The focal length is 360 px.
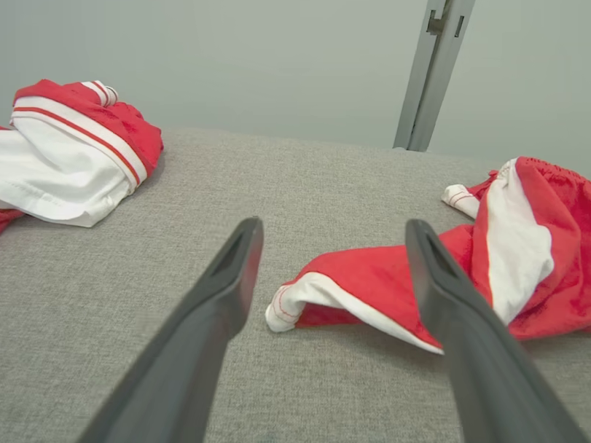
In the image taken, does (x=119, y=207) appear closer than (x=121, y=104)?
Yes

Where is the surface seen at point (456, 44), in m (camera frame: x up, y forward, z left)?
(0.318, 0.603, -0.289)

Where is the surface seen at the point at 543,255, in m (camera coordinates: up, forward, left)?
(-0.019, 0.183, -0.136)

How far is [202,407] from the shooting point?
70 millimetres

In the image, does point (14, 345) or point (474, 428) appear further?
point (14, 345)

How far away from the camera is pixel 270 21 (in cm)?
59.7

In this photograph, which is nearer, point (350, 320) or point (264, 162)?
point (350, 320)

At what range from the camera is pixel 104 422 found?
5.8 cm

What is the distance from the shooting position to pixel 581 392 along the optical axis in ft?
0.599

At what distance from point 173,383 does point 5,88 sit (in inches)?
33.86

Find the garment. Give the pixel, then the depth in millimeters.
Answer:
(585, 267), 204 millimeters

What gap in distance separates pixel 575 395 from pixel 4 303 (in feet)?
1.067

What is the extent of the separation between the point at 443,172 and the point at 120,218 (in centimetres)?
31.2

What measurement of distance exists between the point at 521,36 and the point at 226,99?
0.550 m

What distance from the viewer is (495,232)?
207mm

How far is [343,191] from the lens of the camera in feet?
1.049

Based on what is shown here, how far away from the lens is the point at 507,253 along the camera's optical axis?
0.630 ft

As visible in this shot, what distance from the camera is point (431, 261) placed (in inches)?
3.34
